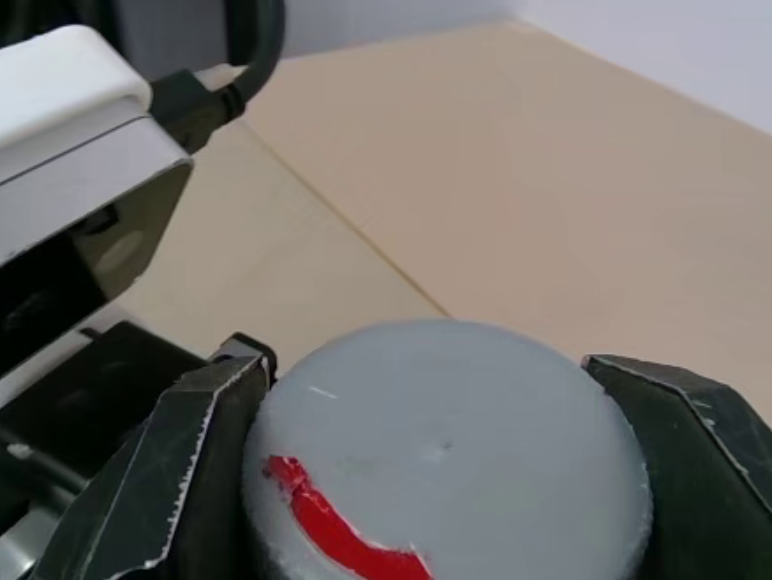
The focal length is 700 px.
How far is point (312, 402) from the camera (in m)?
0.09
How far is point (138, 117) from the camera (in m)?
0.11
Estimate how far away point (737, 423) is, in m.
0.07
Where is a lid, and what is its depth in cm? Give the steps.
Pixel: (446, 510)
Opposite edges: (248, 443), (636, 572)
Size in the image = √((636 - 248)² + (572 - 443)²) = 409 px
Real size ≈ 4.5 cm
Distance = focal length · real size / size in the image = 700 · 4.5 / 409 = 7.7 cm
